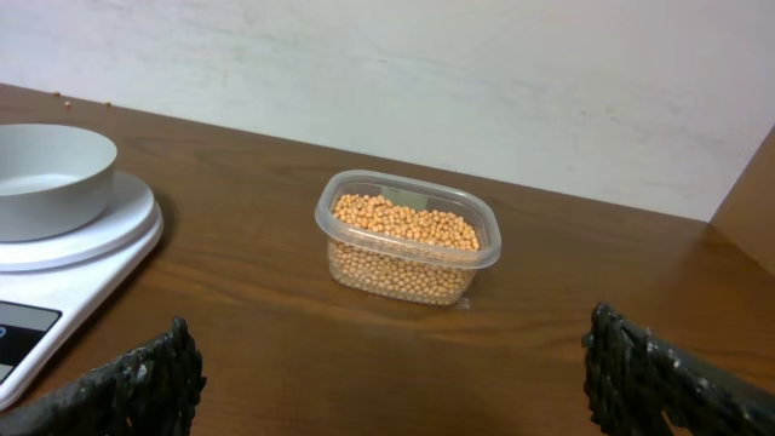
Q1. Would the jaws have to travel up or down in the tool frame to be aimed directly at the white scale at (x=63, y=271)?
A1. Down.

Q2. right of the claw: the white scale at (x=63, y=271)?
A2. Nope.

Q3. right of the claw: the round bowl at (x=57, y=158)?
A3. Nope.

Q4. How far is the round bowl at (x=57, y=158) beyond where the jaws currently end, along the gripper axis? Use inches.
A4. 9.9 inches.

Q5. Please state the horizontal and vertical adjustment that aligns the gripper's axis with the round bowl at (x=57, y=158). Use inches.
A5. 11.1 inches to the left; 0.9 inches down.

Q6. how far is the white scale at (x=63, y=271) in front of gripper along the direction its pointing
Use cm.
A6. 16.3 centimeters.

